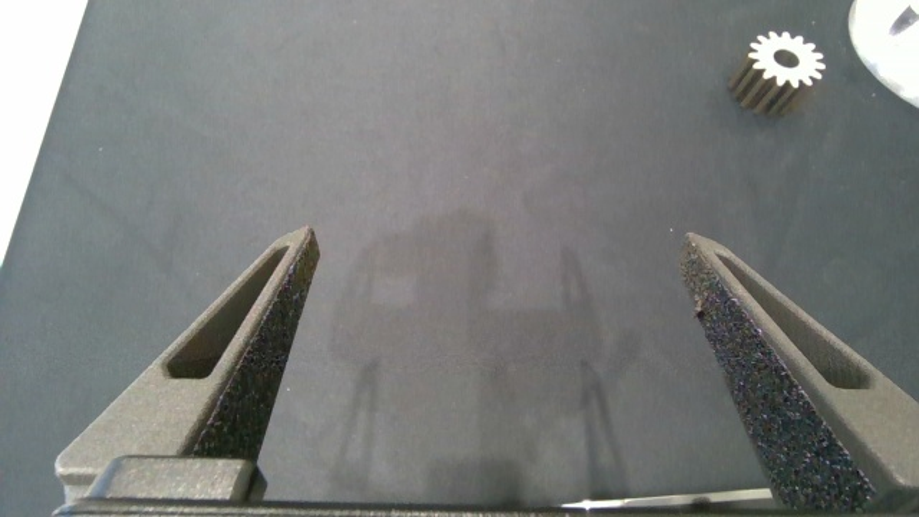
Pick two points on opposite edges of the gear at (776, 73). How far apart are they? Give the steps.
Real size: about 3.9 cm
Opposite edges: (752, 51), (801, 97)
Size in the image = sqrt((801 - 752)^2 + (97 - 51)^2) = 67 px
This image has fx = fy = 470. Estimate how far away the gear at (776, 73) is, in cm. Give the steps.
Distance = focal length * real size / size in the image = 470 * 3.9 / 67 = 27.4 cm
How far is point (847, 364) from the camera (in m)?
0.083
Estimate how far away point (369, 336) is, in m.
0.234
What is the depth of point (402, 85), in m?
0.293
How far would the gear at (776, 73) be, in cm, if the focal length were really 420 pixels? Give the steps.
Distance = focal length * real size / size in the image = 420 * 3.9 / 67 = 24.4 cm
